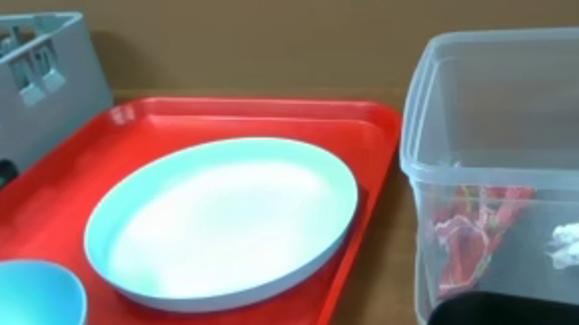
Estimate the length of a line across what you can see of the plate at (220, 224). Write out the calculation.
True size: about 18.3 cm
Edge pixels: (89, 258), (356, 191)
Apparent size = sqrt((356 - 89)^2 + (258 - 191)^2) = 275 px
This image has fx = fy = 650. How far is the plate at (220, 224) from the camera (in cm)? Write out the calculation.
Depth = focal length * true size / apparent size = 650 * 18.3 / 275 = 43.3 cm
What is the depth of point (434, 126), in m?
0.381
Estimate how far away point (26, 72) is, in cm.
56.7
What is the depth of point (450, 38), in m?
0.428
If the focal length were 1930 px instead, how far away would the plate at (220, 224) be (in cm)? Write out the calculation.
Depth = focal length * true size / apparent size = 1930 * 18.3 / 275 = 128.4 cm
